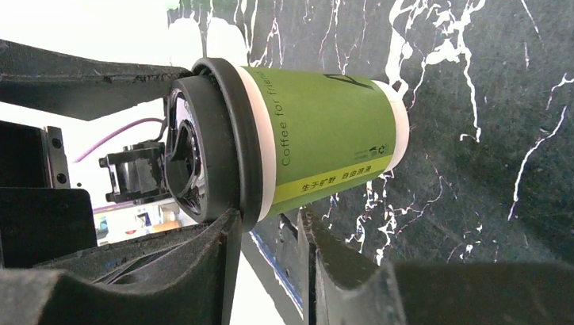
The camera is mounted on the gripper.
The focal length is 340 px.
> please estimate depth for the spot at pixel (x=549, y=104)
13.8 centimetres
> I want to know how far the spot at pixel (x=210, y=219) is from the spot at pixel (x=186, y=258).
6.9 centimetres
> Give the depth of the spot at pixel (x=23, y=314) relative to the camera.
3.2 centimetres
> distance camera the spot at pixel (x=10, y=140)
17.2 centimetres
